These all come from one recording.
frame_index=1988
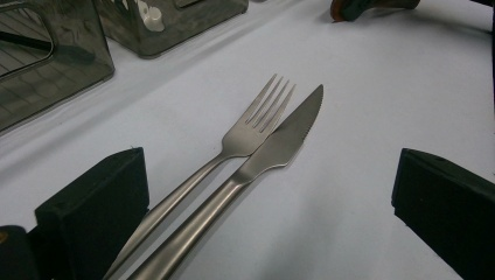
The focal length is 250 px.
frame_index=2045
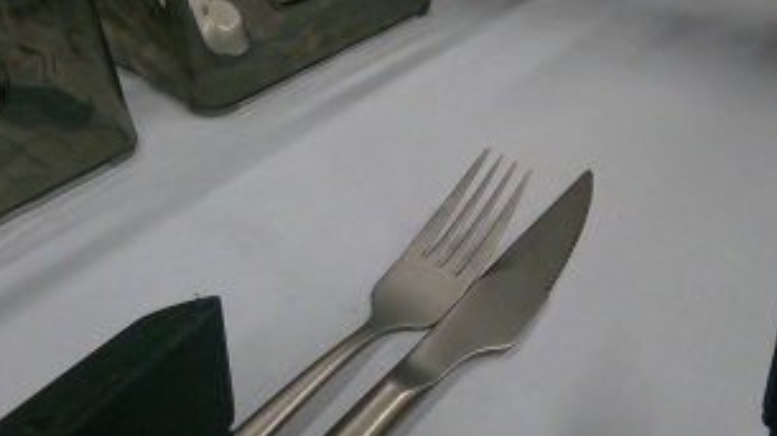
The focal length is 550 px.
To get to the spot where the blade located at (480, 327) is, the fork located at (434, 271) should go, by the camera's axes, 0.013 m to the right, 0.016 m down and 0.014 m back.
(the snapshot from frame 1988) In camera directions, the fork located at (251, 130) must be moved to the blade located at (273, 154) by 0.014 m to the right, 0.016 m down and 0.014 m back.
